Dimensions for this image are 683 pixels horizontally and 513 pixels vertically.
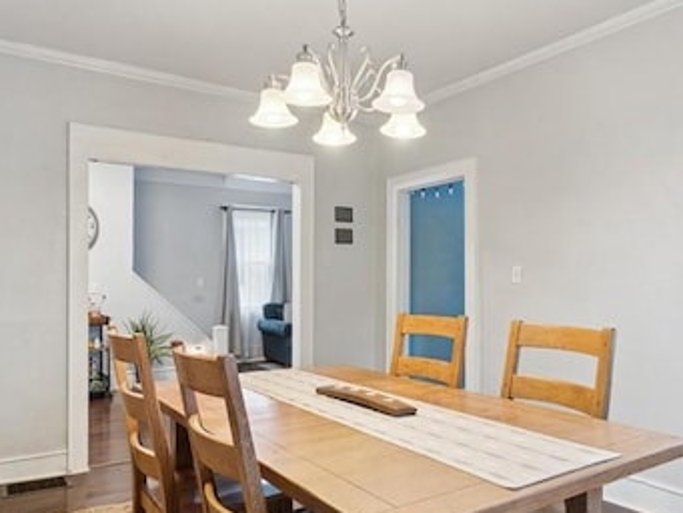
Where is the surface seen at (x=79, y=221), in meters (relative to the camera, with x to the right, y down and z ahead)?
(-1.52, -0.20, 3.47)

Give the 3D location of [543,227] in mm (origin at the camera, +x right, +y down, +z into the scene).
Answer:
(1154, -162, 3263)

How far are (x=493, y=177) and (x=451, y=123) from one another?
57 cm

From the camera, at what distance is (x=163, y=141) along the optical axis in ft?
12.3

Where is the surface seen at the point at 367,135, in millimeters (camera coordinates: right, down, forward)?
(211, -937, 4557)

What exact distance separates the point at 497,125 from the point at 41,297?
2.87 m

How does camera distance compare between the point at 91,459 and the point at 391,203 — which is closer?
the point at 91,459

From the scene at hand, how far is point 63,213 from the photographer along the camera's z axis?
343 centimetres

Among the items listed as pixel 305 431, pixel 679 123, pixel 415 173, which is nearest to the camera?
pixel 305 431

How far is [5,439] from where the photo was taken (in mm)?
3224

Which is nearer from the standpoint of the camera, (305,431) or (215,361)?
(215,361)

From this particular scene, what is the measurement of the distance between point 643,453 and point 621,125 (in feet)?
6.54

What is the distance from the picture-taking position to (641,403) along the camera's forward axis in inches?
107

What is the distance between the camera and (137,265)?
7034 mm

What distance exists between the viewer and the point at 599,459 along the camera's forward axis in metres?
1.30

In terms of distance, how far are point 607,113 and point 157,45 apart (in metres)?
2.42

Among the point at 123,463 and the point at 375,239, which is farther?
the point at 375,239

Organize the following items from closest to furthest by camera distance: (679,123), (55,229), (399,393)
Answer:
(399,393) → (679,123) → (55,229)

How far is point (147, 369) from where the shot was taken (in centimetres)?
166

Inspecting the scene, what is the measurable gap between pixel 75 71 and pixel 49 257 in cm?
109

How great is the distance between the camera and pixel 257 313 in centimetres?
788

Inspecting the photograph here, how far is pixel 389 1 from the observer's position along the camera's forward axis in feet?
8.90

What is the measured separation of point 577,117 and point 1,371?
134 inches
